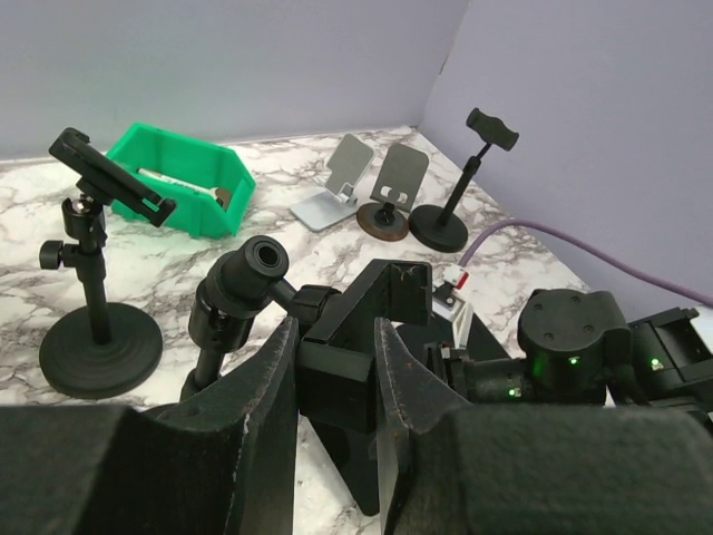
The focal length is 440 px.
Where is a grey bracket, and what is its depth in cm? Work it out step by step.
Position in the image: (404, 167)
Edges: (390, 202), (412, 148)
Size in the image = √((412 − 390)² + (202 − 148)²) = 58 px
Physical size ≈ 9.0 cm
Distance = focal length × physical size / size in the image = 440 × 9.0 / 58 = 68.3 cm
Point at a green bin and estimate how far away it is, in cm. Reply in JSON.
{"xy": [172, 158], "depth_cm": 63.8}
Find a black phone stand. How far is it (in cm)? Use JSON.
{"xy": [103, 350], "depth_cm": 43.9}
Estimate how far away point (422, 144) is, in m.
1.000
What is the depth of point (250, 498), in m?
0.069
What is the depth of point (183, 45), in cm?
62.4
